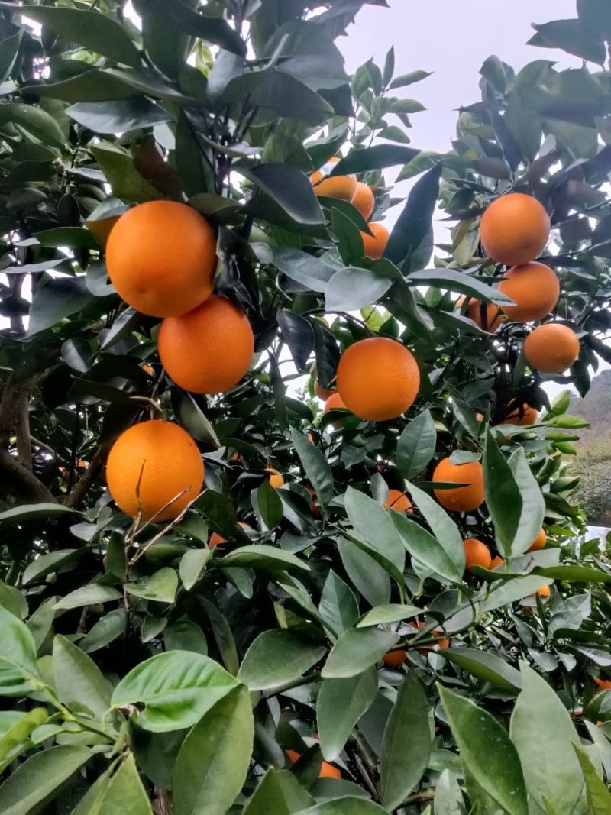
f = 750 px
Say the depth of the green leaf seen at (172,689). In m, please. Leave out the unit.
0.422
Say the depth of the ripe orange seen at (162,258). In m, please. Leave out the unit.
0.533
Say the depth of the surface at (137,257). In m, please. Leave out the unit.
0.537
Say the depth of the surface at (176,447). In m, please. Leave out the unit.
0.604
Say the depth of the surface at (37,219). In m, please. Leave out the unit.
0.751
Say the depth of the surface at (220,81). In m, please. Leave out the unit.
0.538
